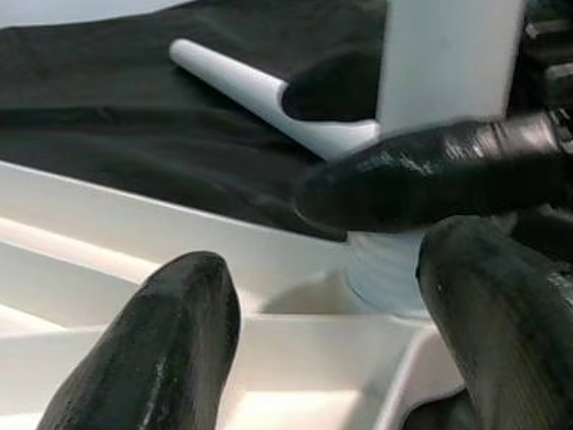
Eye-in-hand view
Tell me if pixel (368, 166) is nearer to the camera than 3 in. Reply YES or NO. NO
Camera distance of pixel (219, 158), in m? The camera is 0.363 m from pixel (219, 158).
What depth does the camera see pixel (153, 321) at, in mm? Approximately 73 mm.
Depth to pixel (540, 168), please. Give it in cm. Somewhere near 15.6 cm.
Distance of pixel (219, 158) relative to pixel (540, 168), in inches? Best guess: 9.3 in.
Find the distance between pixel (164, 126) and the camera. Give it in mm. Depth: 407 mm.
